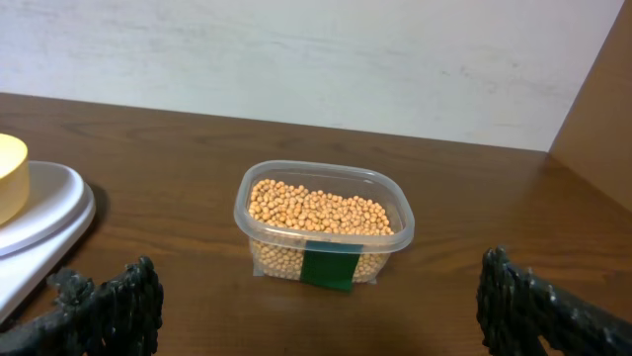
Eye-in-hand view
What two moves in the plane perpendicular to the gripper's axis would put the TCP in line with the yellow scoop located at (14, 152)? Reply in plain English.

You'd move 258 millimeters to the left and 24 millimeters down.

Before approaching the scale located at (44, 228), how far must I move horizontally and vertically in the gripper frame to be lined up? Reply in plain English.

The in-plane displacement from the gripper axis to the scale located at (44, 228) amounts to 229 millimeters to the left and 82 millimeters down.

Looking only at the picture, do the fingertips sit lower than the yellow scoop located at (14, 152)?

Yes.

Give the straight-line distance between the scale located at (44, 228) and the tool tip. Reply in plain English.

Approximately 288 millimeters.

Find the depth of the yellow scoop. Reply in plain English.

273 millimeters, roughly.

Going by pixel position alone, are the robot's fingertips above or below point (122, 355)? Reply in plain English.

In the 2D image, the robot's fingertips are above point (122, 355).

